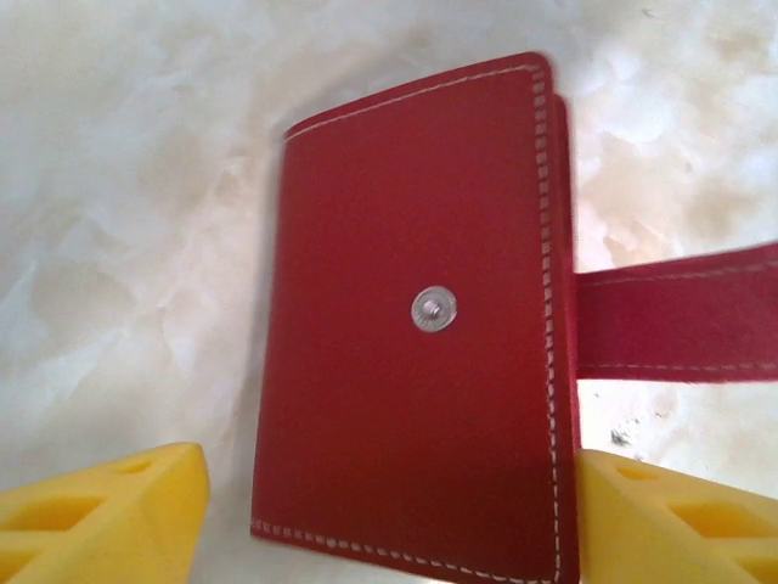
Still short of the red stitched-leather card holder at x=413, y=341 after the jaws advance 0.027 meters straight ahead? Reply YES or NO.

NO

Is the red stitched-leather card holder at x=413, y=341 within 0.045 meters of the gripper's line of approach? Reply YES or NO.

YES

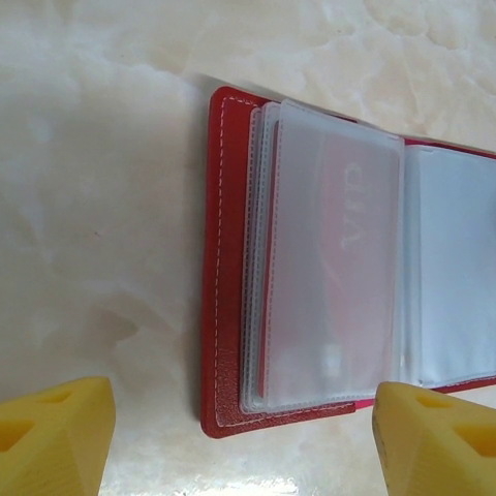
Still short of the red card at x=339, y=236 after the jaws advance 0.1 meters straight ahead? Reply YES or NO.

NO

